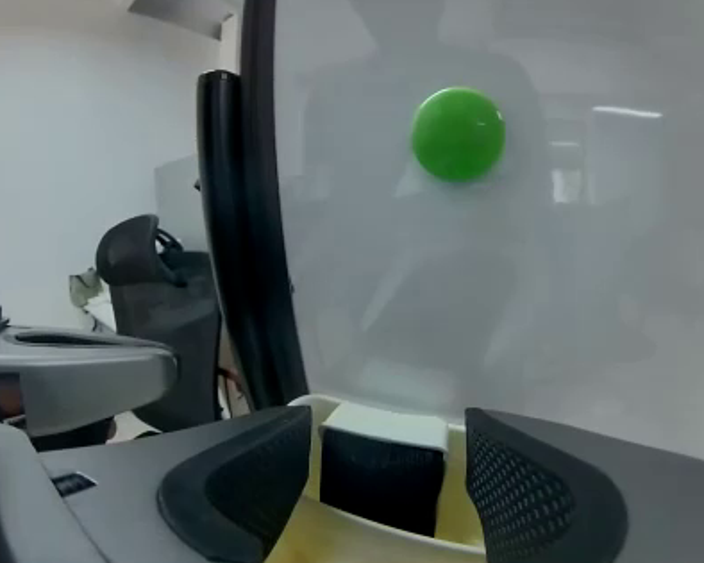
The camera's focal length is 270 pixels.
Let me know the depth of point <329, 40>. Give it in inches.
4 in
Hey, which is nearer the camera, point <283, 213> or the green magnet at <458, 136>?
the green magnet at <458, 136>
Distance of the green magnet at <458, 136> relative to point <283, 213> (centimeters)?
9 cm
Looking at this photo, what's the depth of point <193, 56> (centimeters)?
195 cm
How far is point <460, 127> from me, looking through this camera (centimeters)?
8 cm
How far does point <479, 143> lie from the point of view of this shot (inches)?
3 in
